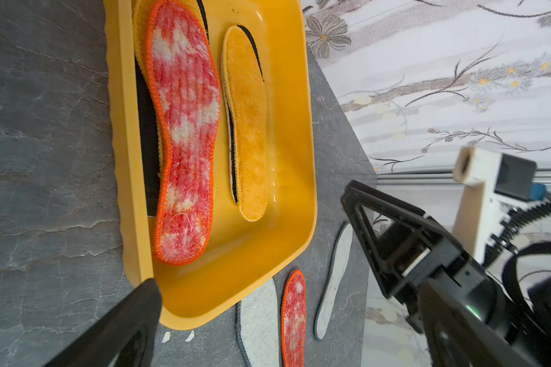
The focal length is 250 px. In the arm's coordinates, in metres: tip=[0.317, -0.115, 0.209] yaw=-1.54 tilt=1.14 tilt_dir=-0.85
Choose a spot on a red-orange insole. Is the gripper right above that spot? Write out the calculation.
Red-orange insole: at (182, 78)
Going straight down, the gripper lands at: (77, 243)
Error right in the picture ≈ 0.052 m
Error up in the picture ≈ 0.137 m
Picture right, in the arm's axes = (cos(yaw), sin(yaw)) = (cos(-1.54), sin(-1.54)) = (0.031, -1.000)
Picture up, in the arm's axes = (-sin(yaw), cos(yaw)) = (1.000, 0.031)
Move = error right × picture right + error up × picture up = 0.052 × (0.031, -1.000) + 0.137 × (1.000, 0.031) = (0.139, -0.048) m
Target = tip + move = (0.317, -0.115) + (0.139, -0.048) = (0.456, -0.163) m
Distance to move = √(0.139² + (-0.048)²) = 0.147 m
Lined up (within 0.02 m)? 0.147 ≥ 0.02, so no
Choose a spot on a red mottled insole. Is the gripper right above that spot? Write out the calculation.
Red mottled insole: at (294, 293)
Going straight down, the gripper lands at: (77, 243)
Error right in the picture ≈ 0.301 m
Error up in the picture ≈ -0.120 m
Picture right, in the arm's axes = (cos(yaw), sin(yaw)) = (cos(-1.54), sin(-1.54)) = (0.031, -1.000)
Picture up, in the arm's axes = (-sin(yaw), cos(yaw)) = (1.000, 0.031)
Move = error right × picture right + error up × picture up = 0.301 × (0.031, -1.000) + (-0.120) × (1.000, 0.031) = (-0.111, -0.305) m
Target = tip + move = (0.317, -0.115) + (-0.111, -0.305) = (0.206, -0.420) m
Distance to move = √((-0.111)² + (-0.305)²) = 0.325 m
Lined up (within 0.02 m)? 0.325 ≥ 0.02, so no
